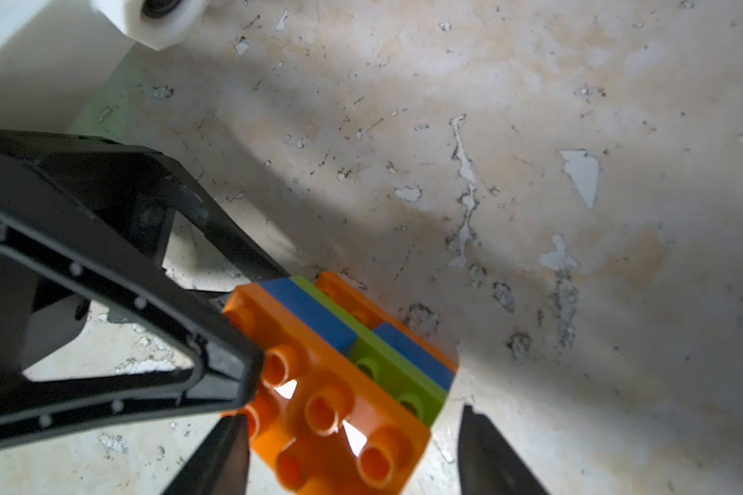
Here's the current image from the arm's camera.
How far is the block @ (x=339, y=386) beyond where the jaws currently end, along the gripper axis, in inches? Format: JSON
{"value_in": 0.3}
